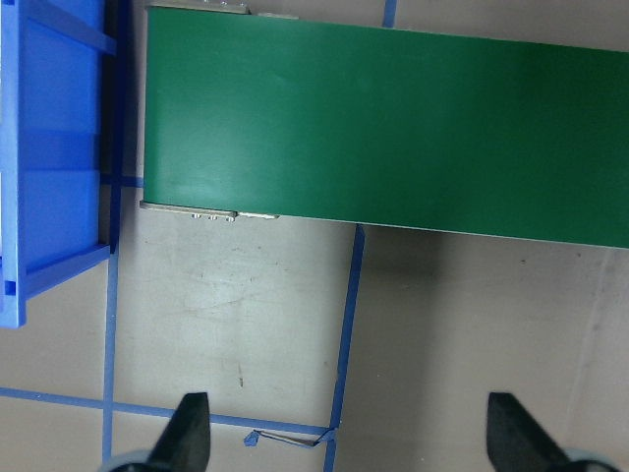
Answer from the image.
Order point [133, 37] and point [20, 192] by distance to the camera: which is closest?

point [20, 192]

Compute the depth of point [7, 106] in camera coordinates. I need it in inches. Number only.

11.5

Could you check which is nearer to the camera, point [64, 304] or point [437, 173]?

point [437, 173]

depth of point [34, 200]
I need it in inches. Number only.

13.1

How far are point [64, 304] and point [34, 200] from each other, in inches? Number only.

6.6

